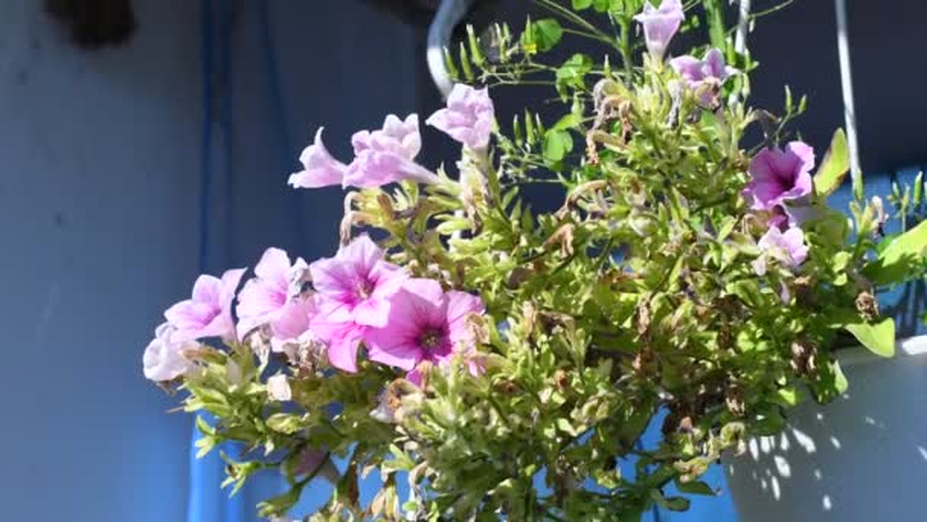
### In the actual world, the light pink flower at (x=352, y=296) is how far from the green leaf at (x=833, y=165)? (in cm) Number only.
28.3

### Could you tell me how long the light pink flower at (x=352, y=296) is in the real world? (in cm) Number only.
7.1

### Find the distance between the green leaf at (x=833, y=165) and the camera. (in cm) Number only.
102.7

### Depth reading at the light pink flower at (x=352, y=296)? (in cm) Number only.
98.2

